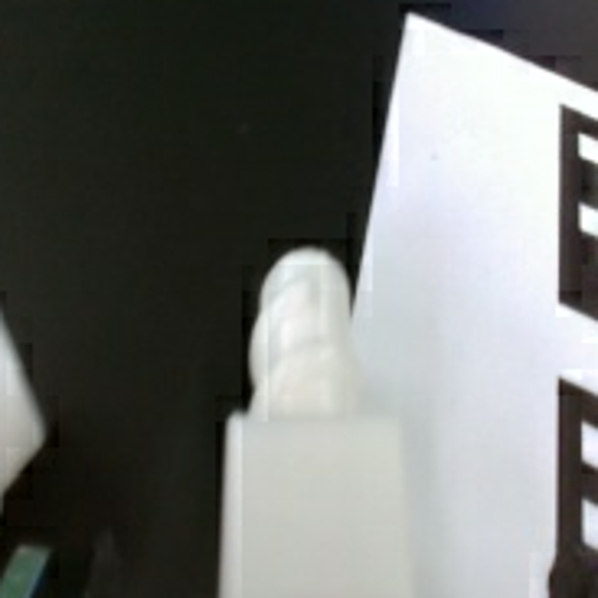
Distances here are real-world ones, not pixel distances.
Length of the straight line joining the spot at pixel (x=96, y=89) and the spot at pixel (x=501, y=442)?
Roughly 5.1 inches

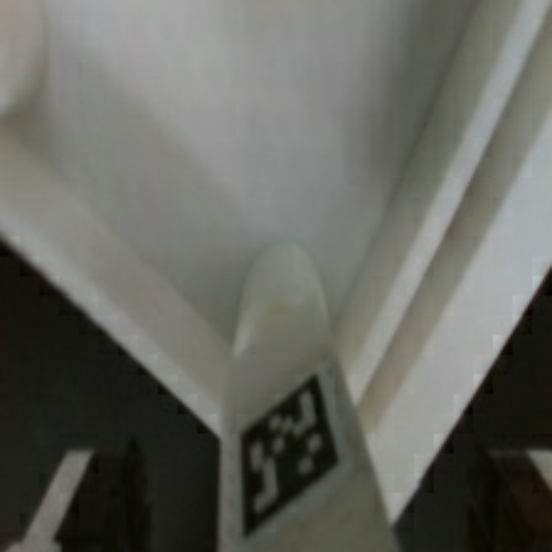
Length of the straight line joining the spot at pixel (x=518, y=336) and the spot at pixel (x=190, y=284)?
Roughly 5.0 inches

